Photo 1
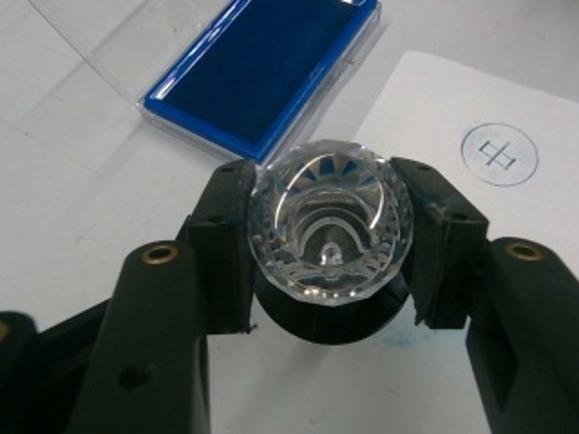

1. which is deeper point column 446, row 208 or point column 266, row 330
point column 266, row 330
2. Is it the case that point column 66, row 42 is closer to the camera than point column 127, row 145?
No.
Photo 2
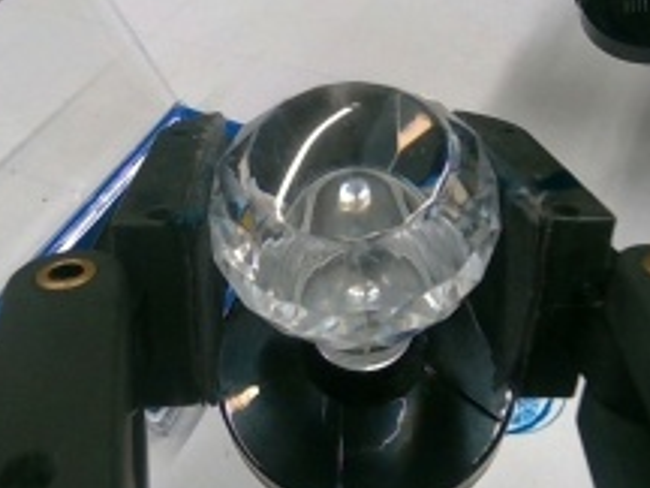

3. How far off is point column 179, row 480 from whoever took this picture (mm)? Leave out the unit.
217
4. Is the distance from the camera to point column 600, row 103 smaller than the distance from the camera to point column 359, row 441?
No.
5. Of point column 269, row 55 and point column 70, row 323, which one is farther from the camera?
point column 269, row 55
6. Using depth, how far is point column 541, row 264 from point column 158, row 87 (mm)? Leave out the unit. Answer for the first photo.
216
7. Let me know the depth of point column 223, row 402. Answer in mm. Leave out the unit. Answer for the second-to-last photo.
171
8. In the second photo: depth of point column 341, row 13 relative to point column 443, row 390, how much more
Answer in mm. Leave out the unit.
273
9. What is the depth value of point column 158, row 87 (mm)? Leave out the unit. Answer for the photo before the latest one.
228
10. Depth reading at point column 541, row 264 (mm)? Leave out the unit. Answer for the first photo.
72
